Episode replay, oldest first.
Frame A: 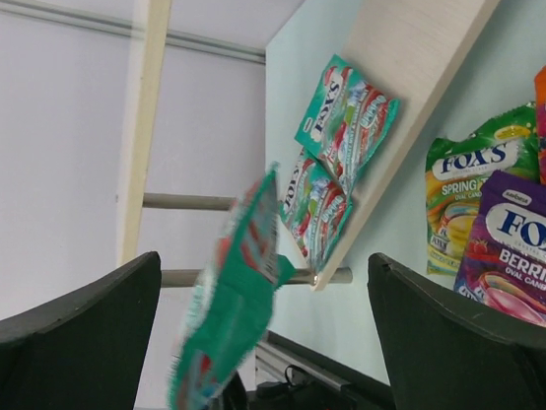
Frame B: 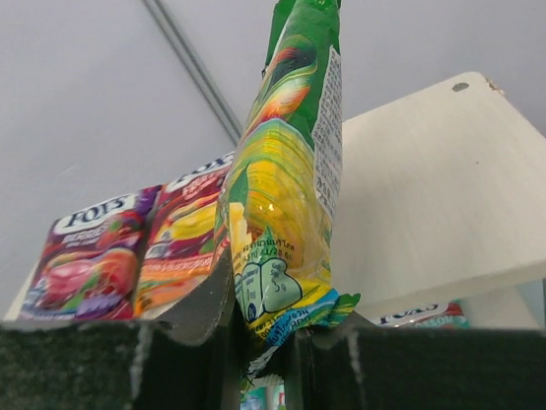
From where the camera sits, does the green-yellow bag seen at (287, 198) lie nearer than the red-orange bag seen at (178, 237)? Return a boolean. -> true
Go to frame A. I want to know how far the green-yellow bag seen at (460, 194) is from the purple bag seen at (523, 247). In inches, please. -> Close to 3.8 inches.
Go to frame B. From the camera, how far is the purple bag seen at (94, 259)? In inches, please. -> It's roughly 13.0 inches from the lens.
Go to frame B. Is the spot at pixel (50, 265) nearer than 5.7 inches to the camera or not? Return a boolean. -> false
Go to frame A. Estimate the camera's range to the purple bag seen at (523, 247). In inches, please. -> It's roughly 12.5 inches from the lens.
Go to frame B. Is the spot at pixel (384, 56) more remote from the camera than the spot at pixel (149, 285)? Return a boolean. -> true
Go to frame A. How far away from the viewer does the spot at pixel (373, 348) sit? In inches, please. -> The depth is 21.8 inches.
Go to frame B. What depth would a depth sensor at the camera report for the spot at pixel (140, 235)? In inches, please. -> It's roughly 13.1 inches from the lens.
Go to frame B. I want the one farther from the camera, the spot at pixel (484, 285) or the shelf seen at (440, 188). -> The farther one is the shelf seen at (440, 188).
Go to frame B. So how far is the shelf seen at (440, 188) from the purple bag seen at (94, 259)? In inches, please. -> They're about 11.1 inches apart.
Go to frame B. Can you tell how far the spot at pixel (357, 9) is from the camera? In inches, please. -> Approximately 22.2 inches.
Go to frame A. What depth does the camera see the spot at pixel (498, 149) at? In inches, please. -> Somewhere near 14.5 inches.
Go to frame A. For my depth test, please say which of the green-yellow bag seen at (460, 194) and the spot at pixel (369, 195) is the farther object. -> Looks like the spot at pixel (369, 195).
